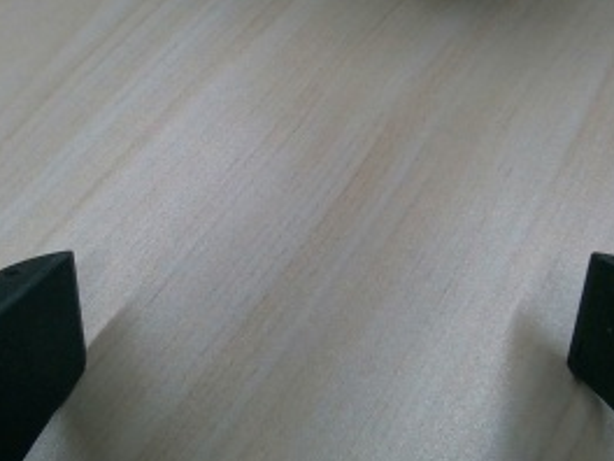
> Depth estimate for the spot at pixel <17, 436>, please. I need it in cm.
The camera is separated from the spot at pixel <17, 436> by 6.4cm.
> Depth estimate for the spot at pixel <266, 266>, please. I need it in cm.
The range from the camera to the spot at pixel <266, 266> is 11.0cm.
> Which is nearer to the camera, would you say: the spot at pixel <610, 264> or the spot at pixel <247, 33>?
The spot at pixel <610, 264> and the spot at pixel <247, 33> differ in depth, and the closer of them is the spot at pixel <610, 264>.
> So how far away from us is the spot at pixel <524, 317> in this picture, in cm?
The distance from the camera to the spot at pixel <524, 317> is 10.8cm.
> What's the distance from my viewpoint to the spot at pixel <554, 192>, in cm?
Measured from the camera, the spot at pixel <554, 192> is 12.3cm away.
> Looking at this photo, what's the depth of the spot at pixel <112, 154>, in cm?
The camera depth at the spot at pixel <112, 154> is 12.1cm.
> From the spot at pixel <610, 264>, how far is the spot at pixel <247, 33>, in cm?
Between the spot at pixel <610, 264> and the spot at pixel <247, 33>, the distance is 10.6cm.
